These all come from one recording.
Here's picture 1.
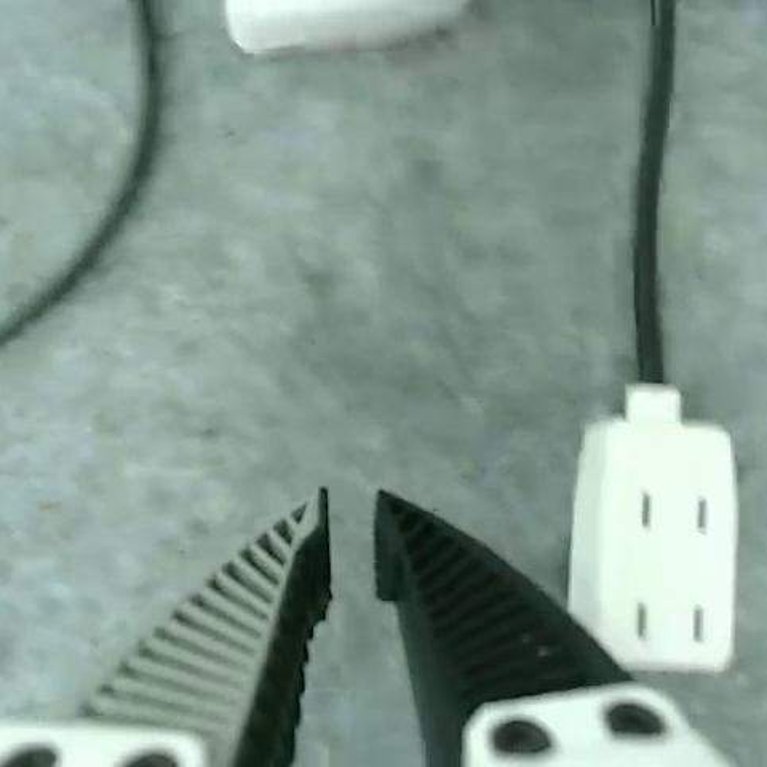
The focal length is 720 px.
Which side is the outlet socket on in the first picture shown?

right

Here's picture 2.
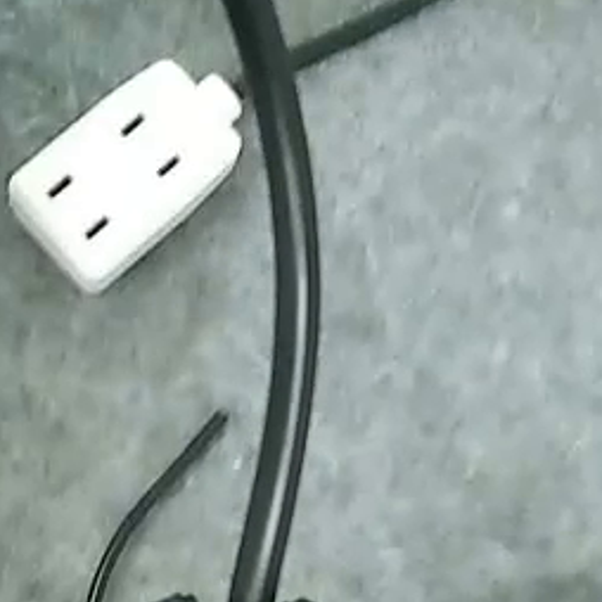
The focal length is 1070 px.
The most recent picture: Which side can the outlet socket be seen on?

left

